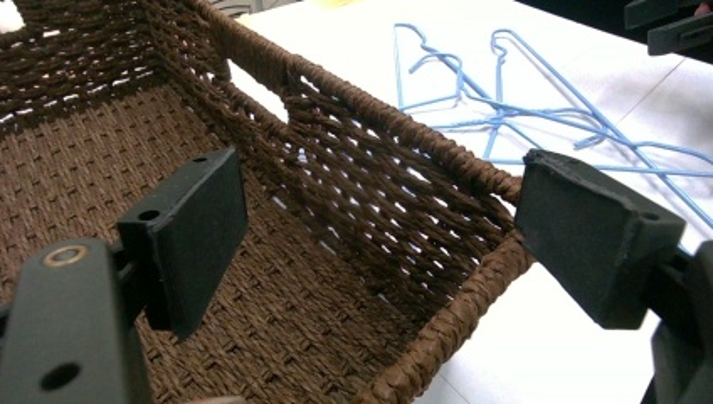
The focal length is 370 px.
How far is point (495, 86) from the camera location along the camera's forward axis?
0.404 m

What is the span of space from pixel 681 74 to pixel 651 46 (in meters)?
0.195

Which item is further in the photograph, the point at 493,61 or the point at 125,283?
the point at 493,61

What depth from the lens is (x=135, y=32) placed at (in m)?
0.335

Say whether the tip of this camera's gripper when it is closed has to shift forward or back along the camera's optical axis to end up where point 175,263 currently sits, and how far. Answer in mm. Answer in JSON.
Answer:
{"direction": "back", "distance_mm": 35}

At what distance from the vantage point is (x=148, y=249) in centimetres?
6.9

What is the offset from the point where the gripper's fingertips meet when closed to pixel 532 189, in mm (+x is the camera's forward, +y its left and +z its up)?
(-15, -40, -1)

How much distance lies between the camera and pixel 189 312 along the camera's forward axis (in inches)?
3.01

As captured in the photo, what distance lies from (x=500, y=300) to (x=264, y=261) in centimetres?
15.0

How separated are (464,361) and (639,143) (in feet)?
0.924

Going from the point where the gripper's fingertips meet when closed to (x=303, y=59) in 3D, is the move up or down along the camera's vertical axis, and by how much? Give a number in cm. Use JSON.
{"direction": "up", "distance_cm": 6.9}

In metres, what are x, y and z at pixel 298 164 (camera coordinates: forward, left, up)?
(0.224, 0.036, 0.023)

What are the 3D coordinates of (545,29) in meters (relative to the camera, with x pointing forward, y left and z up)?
(0.520, -0.272, 0.248)

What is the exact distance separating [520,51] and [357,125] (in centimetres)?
39.3

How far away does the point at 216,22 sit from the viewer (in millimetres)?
230

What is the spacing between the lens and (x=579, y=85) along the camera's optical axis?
417 mm

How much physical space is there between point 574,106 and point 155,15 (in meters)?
0.408

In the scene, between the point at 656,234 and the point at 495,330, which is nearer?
the point at 656,234

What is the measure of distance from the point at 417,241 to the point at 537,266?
12.2cm

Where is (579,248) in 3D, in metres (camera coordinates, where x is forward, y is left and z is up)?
(0.079, -0.048, -0.010)

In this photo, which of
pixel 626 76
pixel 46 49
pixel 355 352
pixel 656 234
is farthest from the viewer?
pixel 626 76

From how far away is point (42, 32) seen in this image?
0.292 metres

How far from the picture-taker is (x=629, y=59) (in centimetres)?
46.6

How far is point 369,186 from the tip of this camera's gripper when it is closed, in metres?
0.076

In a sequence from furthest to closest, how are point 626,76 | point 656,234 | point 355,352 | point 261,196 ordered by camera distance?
point 626,76
point 261,196
point 355,352
point 656,234

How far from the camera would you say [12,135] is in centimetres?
29.8

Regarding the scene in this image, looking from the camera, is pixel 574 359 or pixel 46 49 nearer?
pixel 574 359
